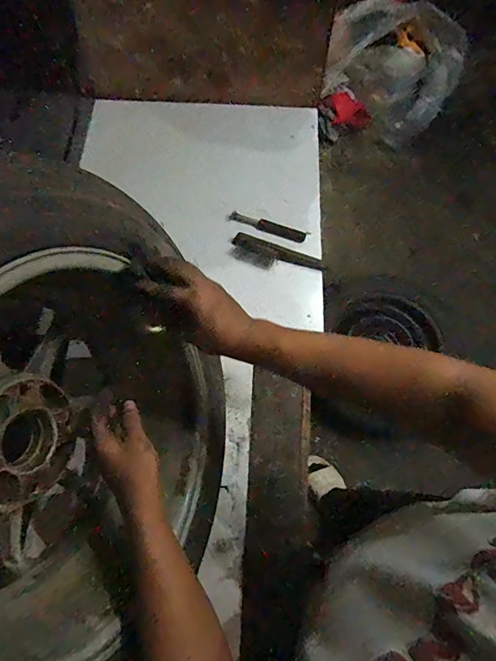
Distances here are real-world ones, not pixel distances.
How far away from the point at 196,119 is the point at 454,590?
39.82 inches

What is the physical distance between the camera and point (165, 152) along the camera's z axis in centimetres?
96.0

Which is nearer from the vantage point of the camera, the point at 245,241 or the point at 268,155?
the point at 245,241

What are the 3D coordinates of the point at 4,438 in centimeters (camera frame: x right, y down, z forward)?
(-28.0, 12.2, 46.9)

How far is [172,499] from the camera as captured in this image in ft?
1.856

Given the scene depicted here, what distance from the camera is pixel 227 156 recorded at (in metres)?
0.974

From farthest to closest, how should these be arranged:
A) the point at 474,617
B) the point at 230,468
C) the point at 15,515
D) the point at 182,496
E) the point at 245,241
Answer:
the point at 245,241, the point at 230,468, the point at 182,496, the point at 15,515, the point at 474,617

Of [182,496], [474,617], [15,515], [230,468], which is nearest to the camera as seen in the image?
[474,617]

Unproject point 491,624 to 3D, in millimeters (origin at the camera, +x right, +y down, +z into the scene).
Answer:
(122, 147, 213)

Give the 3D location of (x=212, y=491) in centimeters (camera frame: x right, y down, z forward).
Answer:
(-5.2, 23.6, 61.1)

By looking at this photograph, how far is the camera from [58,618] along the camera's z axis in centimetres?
46.9

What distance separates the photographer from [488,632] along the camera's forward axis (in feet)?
0.690

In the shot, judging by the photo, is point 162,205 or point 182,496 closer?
point 182,496

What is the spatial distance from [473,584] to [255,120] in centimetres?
99.1

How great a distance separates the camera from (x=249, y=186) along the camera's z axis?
3.156ft

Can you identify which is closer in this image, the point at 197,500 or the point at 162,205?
the point at 197,500

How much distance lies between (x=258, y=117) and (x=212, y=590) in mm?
978

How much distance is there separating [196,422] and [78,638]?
0.944ft

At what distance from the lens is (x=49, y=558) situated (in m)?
0.486

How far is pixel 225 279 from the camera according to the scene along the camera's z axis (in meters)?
0.882

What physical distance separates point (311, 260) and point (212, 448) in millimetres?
449

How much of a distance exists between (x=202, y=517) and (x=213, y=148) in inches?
31.46

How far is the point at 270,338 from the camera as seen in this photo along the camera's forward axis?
44.8 cm
